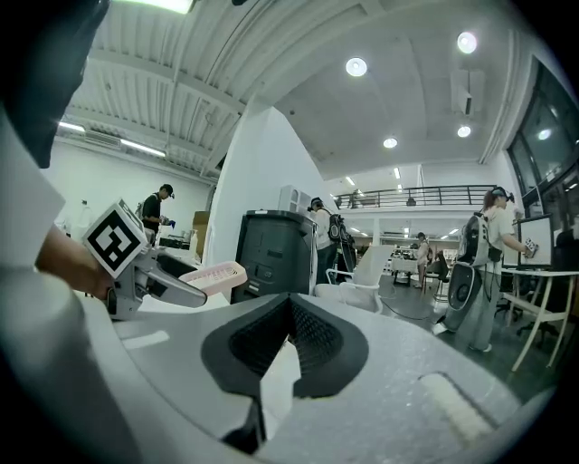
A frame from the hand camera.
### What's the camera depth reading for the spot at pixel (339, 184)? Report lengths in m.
6.62 m

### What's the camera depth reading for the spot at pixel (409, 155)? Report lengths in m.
3.99 m

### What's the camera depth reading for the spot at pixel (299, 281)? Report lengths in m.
1.00 m

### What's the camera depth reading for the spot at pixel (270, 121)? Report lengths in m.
2.23 m

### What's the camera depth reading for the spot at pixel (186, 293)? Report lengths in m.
0.15 m

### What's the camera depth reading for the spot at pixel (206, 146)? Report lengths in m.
2.47 m

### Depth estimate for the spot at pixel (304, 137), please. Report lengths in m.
4.93 m

